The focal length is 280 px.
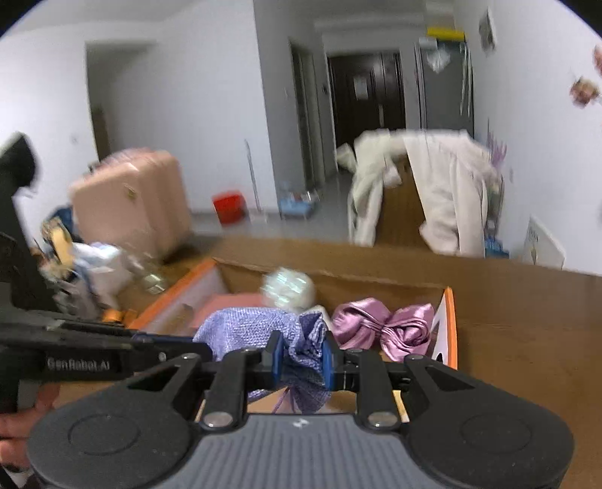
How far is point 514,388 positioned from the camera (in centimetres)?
22.4

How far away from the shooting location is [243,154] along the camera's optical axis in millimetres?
2624

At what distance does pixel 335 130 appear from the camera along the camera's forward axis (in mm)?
4152

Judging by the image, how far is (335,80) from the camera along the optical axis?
12.109 feet

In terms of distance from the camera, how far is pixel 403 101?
352.0cm

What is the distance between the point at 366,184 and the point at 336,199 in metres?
2.390

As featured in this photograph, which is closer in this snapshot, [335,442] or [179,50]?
[335,442]

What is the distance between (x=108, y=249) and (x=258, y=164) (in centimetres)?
238.3

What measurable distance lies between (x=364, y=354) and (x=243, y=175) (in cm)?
292.2

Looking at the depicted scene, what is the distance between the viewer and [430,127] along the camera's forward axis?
7.435ft

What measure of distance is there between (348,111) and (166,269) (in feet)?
14.306

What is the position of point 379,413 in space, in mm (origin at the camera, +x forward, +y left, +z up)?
(59, -18, -34)

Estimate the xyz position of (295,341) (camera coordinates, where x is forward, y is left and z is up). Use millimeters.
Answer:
(137, 3, -35)

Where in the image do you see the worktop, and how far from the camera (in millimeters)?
(527, 320), 305 millimeters

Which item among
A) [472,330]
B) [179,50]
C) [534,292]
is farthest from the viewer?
[179,50]

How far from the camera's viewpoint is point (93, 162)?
199.9 cm

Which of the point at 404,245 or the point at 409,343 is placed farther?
the point at 404,245

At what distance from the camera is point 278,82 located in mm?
2440
